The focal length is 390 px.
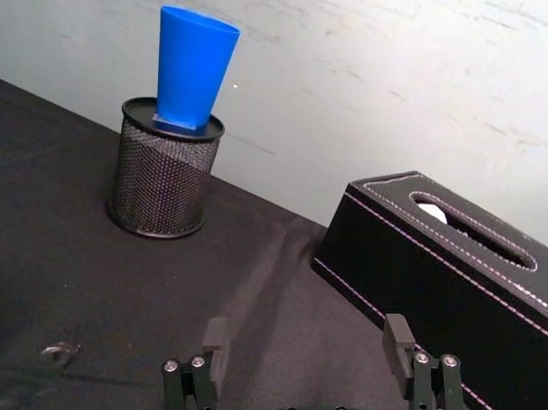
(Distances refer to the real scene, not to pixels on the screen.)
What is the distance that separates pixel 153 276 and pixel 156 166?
0.279ft

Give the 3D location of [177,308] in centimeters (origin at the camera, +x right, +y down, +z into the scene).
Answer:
(-6.9, 7.4, 27.6)

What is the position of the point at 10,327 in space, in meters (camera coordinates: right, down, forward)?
(-0.154, 0.072, 0.224)

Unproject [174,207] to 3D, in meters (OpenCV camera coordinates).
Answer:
(-0.084, 0.002, 0.323)

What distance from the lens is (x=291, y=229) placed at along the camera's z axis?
414mm

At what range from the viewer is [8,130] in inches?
16.24

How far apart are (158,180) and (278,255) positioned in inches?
5.23

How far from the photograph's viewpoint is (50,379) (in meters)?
0.207

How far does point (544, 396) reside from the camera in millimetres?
243

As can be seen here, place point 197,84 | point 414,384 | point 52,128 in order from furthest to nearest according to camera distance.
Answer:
point 52,128
point 197,84
point 414,384

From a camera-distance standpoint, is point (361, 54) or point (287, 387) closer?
point (287, 387)

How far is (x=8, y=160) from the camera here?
1.201 ft

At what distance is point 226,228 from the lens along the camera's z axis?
0.381 m

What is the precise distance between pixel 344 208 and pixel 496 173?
39.1 cm

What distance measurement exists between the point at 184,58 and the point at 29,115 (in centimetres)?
27.9

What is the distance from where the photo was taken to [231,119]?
71.9 cm

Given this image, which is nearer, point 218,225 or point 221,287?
point 221,287

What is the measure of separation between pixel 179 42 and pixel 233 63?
1.368 feet

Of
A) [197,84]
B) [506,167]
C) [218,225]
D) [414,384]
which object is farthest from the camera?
[506,167]

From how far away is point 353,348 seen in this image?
0.294 metres

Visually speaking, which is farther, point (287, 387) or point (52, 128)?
point (52, 128)

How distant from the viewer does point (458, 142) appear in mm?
594

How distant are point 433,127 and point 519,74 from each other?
0.131 metres
